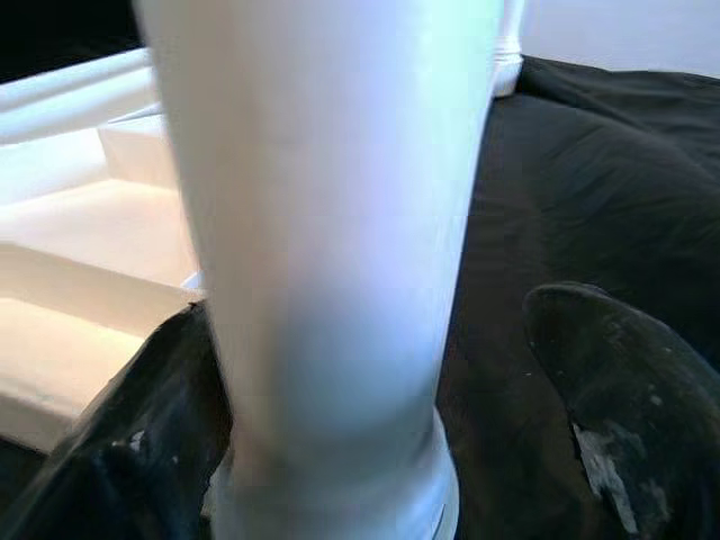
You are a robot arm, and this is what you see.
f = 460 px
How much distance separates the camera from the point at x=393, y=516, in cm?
7.8 cm, roughly.
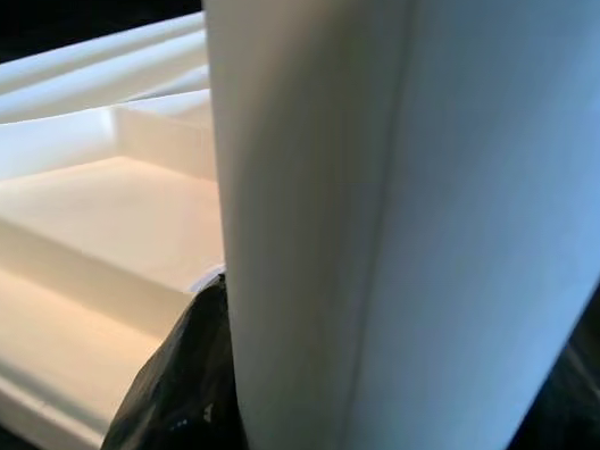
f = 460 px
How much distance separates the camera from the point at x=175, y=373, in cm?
6.1 cm, roughly.
